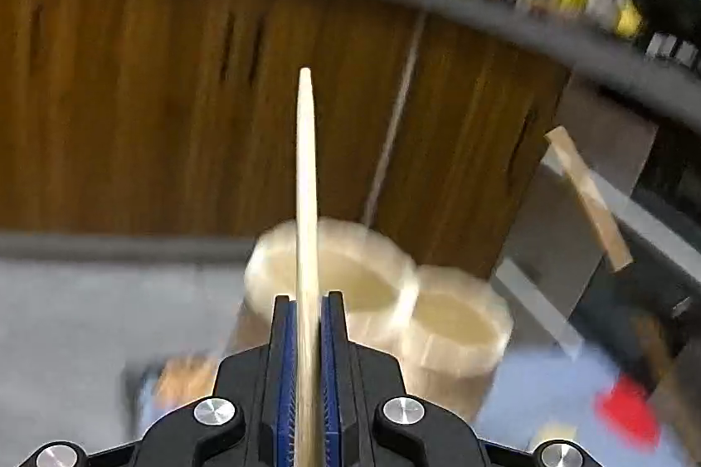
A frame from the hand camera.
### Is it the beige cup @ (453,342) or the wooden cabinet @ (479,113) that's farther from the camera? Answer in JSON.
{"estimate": "wooden cabinet"}

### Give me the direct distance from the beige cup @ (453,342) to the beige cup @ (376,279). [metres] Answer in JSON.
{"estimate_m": 0.090}

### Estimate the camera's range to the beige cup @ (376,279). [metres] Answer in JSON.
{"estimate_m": 0.270}

